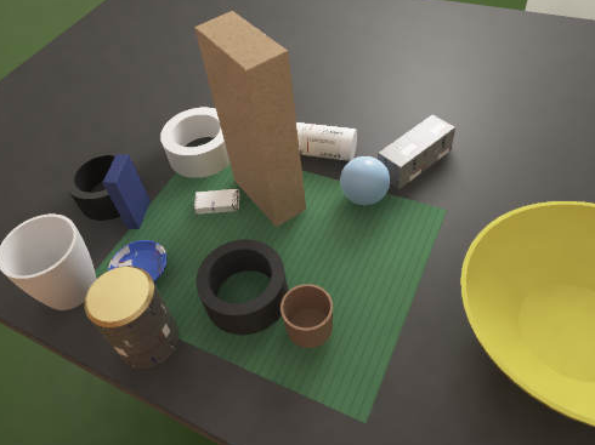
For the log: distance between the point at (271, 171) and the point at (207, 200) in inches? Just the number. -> 5.8
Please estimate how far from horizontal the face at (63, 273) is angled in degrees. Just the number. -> 87
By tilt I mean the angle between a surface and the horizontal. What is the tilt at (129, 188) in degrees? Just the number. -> 90
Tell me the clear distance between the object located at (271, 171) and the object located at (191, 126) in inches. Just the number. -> 1.3
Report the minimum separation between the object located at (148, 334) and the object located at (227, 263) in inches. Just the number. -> 1.5
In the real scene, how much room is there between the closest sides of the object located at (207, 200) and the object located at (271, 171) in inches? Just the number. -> 0.3
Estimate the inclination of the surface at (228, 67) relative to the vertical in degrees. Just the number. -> 0
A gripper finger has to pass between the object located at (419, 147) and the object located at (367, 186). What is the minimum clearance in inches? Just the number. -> 0.4
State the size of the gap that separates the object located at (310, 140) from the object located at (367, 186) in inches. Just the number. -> 1.1
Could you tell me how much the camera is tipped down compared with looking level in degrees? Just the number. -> 51
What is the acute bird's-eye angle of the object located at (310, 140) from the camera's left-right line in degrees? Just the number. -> 16
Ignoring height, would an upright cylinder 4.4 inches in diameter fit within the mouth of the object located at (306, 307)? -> no
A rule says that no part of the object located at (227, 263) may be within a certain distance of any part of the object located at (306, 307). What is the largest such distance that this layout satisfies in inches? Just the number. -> 0.3
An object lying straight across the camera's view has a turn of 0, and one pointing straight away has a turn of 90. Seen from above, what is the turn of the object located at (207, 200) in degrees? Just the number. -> 2
